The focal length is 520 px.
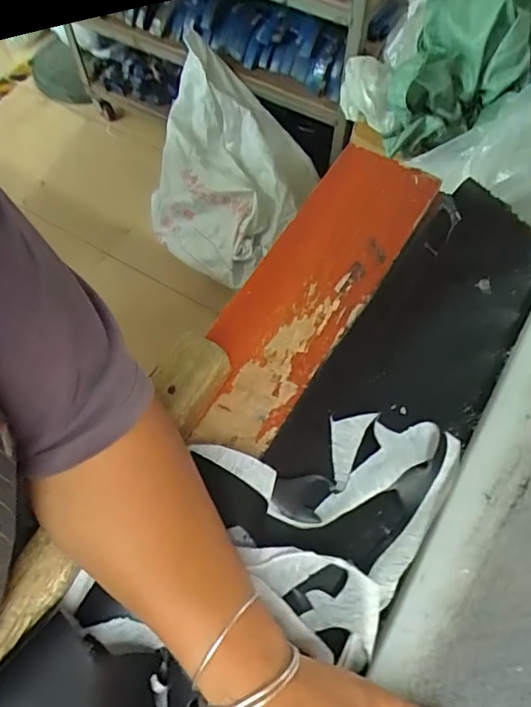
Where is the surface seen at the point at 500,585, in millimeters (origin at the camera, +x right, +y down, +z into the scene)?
(161, 158, 357)

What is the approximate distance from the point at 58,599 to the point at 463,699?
0.268m

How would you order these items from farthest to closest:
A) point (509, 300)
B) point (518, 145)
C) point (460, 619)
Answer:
1. point (518, 145)
2. point (509, 300)
3. point (460, 619)

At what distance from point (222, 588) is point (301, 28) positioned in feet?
4.049

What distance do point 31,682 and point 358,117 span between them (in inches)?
41.73

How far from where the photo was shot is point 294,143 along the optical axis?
140.9cm

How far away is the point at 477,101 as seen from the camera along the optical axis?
104.2cm

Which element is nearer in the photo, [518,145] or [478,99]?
[518,145]

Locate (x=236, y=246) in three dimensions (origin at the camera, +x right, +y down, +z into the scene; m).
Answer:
(-0.076, -0.277, 1.352)

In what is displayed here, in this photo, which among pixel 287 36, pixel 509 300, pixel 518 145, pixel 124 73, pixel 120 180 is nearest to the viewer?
pixel 509 300

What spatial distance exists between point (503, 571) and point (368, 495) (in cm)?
10.5

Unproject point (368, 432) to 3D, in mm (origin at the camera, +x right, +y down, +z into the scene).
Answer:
(85, 65, 432)

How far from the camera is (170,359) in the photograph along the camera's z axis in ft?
1.364

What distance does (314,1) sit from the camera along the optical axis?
0.876 meters

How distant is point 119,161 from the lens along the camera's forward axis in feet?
5.859

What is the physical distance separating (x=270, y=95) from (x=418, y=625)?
4.150 feet

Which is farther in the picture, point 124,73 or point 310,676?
point 124,73

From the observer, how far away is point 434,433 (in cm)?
43.5

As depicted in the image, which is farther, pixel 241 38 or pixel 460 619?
pixel 241 38

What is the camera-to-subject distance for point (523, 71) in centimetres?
101.1

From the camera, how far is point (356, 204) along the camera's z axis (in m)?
0.510

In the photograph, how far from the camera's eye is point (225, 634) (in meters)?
0.296

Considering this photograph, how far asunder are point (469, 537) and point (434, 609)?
55 mm
